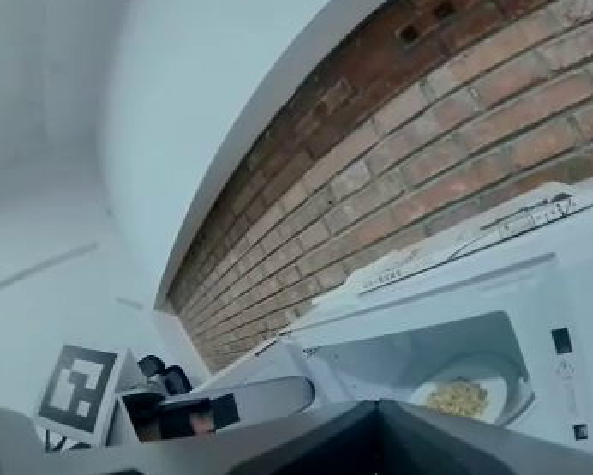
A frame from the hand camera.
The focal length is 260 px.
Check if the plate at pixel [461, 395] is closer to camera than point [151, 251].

yes

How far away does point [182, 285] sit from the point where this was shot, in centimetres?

around 170.4 centimetres

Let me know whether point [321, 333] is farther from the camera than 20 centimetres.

yes

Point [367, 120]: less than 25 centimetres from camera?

no

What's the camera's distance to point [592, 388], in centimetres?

around 6.9 centimetres

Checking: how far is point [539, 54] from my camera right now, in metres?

around 0.242 metres

